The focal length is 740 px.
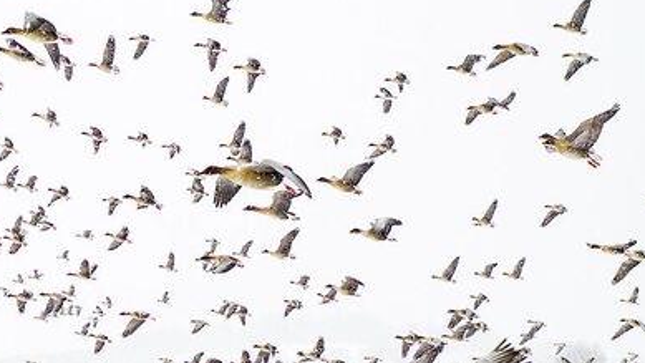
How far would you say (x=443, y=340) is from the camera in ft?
47.3

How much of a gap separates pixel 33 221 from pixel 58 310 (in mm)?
2387

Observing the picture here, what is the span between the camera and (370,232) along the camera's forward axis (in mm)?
12083

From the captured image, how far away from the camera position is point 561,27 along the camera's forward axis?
1209 cm

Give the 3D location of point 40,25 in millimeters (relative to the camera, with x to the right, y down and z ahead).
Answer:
(-3866, -2128, 10040)

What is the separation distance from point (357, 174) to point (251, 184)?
427 centimetres

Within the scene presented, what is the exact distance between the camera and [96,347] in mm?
17813

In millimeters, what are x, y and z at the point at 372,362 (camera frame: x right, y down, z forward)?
(1269, 4698, 19102)

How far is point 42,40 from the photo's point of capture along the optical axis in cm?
1048

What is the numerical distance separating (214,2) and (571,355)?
7314cm

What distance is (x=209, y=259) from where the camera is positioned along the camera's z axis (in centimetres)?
1116

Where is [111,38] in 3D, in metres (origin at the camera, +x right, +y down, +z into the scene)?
(-4.02, -2.70, 14.05)

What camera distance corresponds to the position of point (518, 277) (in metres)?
17.3

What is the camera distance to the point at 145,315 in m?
15.6

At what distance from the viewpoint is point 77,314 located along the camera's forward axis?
65.7 ft
